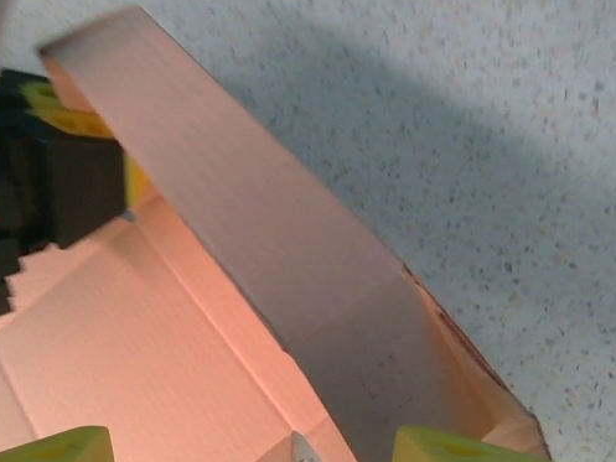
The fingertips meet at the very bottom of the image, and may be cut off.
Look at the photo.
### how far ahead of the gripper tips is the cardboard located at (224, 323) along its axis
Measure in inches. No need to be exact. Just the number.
5

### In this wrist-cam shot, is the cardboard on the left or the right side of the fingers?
left

